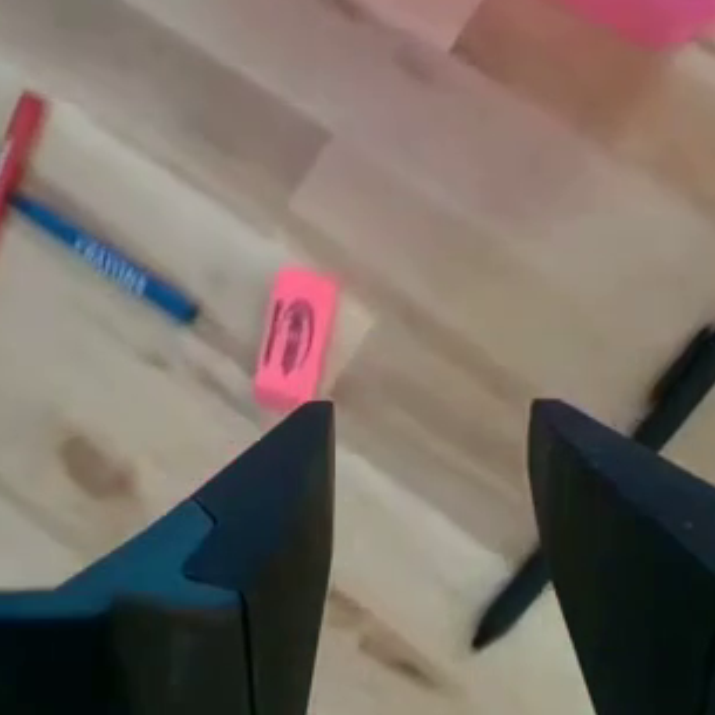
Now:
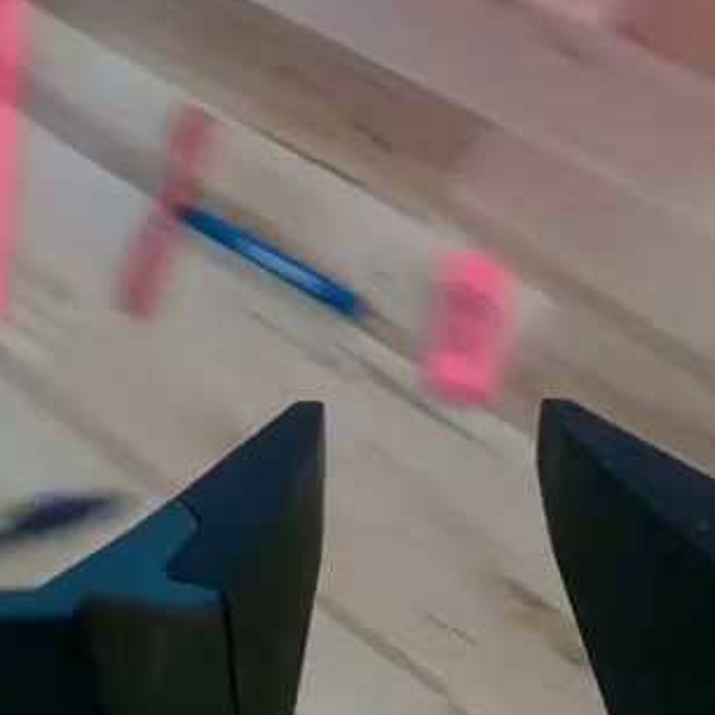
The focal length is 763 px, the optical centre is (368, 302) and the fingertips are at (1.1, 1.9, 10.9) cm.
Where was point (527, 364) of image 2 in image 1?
[351, 378]
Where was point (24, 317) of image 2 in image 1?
out of view
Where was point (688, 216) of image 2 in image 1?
[512, 245]
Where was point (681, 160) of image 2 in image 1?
[510, 190]
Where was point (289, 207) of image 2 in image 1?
[124, 203]
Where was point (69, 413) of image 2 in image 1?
out of view
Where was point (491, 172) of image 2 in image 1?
[328, 183]
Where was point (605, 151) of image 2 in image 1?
[441, 174]
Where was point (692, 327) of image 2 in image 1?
[507, 351]
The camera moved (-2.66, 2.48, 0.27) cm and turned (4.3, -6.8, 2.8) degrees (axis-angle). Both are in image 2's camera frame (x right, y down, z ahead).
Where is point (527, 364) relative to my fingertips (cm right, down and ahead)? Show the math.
Same point in image 1: (351, 378)
Lens distortion: small
Corrected for the turn = (351, 378) rotated by (-4.3, 6.8, -2.8) degrees = (447, 435)
Disparity in x = 447 - 527 = -80 px
Pixels from centre = 447 - 368 = 79 px
Depth = (focal length * move right - pixels from centre * move ahead) / disparity = (763 * (-2.66) - 79 * 0.27) / (-80) = (-2029.58 - 21.33) / (-80) = -2050.91 / (-80) = 25.6 cm
Right of the camera = (x - centre x) * depth / focal length = (527 - 368) * 25.6 / 763 = 5.3 cm
Down from the camera = (y - centre y) * depth / focal length = (364 - 302) * 25.6 / 763 = 2.1 cm
From the fingertips = (right, down, depth) - fingertips = (5.3, 2.1, 25.6) - (1.1, 1.9, 10.9) = (4.2, 0.2, 14.7) cm
Between the fingers? no
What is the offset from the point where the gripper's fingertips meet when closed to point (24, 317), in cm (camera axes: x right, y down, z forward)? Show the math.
Same point in image 1: out of view, so can't triangulate
Depth: about 32.2 cm
Right of the camera = (x - centre x) * depth / focal length = (24 - 368) * 32.2 / 763 = -14.5 cm
Down from the camera = (y - centre y) * depth / focal length = (317 - 302) * 32.2 / 763 = 0.6 cm
From the fingertips = (right, down, depth) - fingertips = (-14.5, 0.6, 32.2) - (1.1, 1.9, 10.9) = (-15.6, -1.3, 21.3) cm
Between the fingers? no
